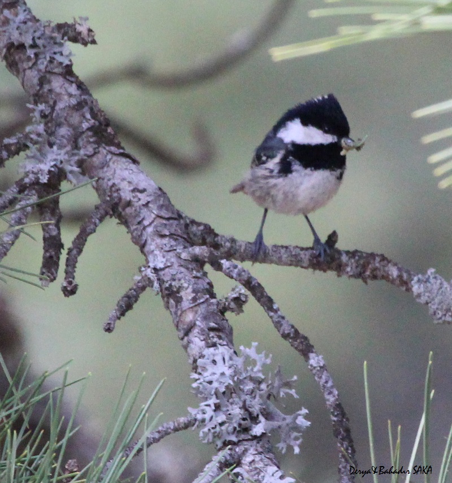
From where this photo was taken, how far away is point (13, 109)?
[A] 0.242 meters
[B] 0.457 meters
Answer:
B
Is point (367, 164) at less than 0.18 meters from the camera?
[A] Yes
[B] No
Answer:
B
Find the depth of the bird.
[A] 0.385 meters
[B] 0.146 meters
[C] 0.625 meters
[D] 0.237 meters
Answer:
A
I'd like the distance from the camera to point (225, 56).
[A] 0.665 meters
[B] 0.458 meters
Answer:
B
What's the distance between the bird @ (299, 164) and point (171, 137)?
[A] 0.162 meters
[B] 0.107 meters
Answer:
B
